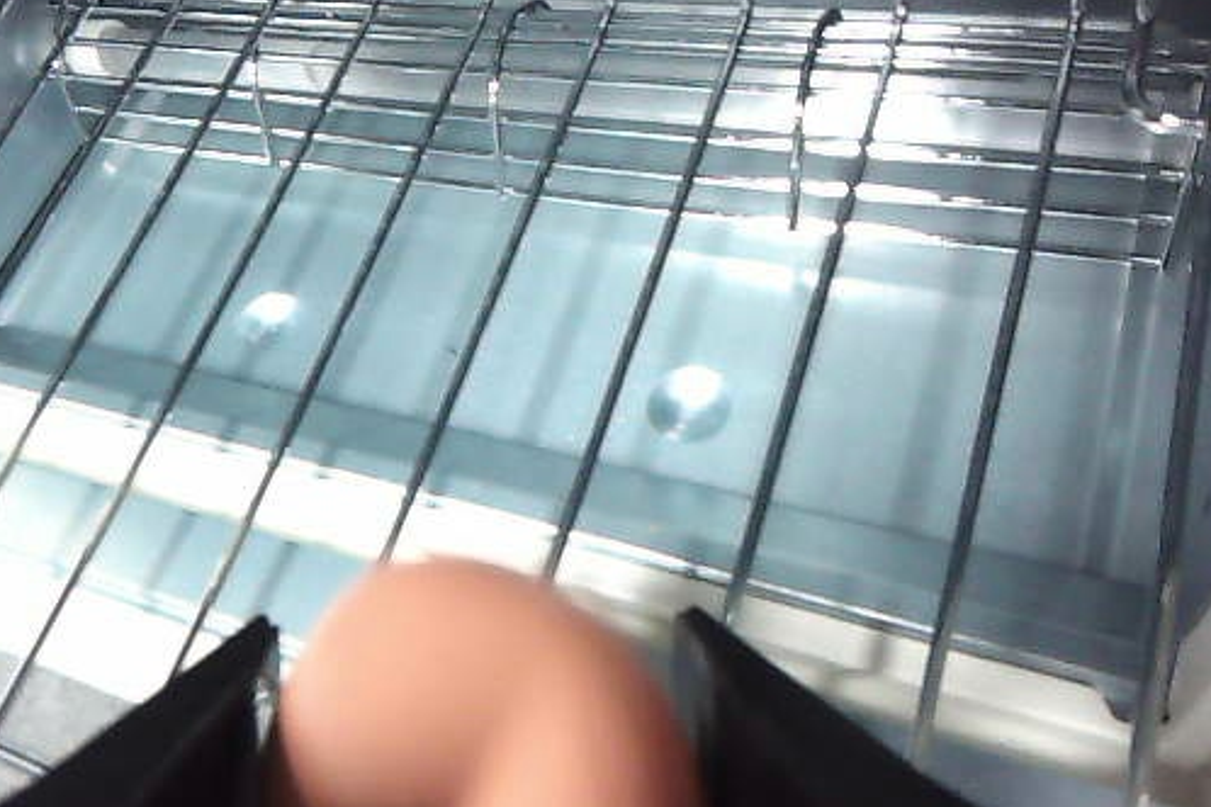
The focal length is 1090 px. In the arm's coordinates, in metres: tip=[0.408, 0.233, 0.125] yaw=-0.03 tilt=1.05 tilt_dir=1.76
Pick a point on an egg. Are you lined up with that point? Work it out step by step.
Egg: pixel (485, 803)
Going straight down, the gripper lands at: (483, 648)
Offset right in the picture: about 0.008 m
Offset up in the picture: about -0.023 m
Picture right, in the arm's axes = (cos(yaw), sin(yaw)) = (cos(-0.03), sin(-0.03)) = (1.000, -0.030)
Picture up, in the arm's axes = (-sin(yaw), cos(yaw)) = (0.030, 1.000)
Move = offset right * picture right + offset up * picture up = 0.008 * (1.000, -0.030) + (-0.023) * (0.030, 1.000) = (0.007, -0.023) m
Goal = tip + move = (0.408, 0.233) + (0.007, -0.023) = (0.415, 0.210) m
Length of the move = sqrt(0.007^2 + (-0.023)^2) = 0.024 m
Lined up (within 0.02 m)? 0.024 >= 0.02, so no
